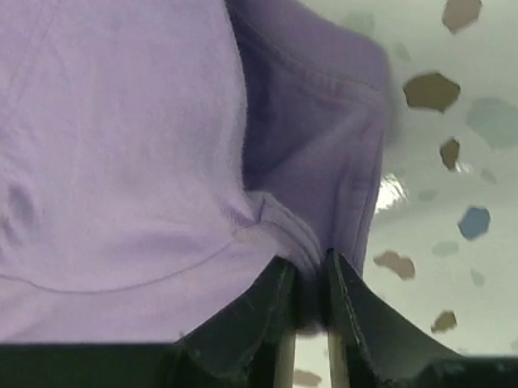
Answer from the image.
Relative to my fingers, the lavender cloth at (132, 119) is on my left.
Seen from the camera, the lavender cloth lies at a depth of 24.8 centimeters.
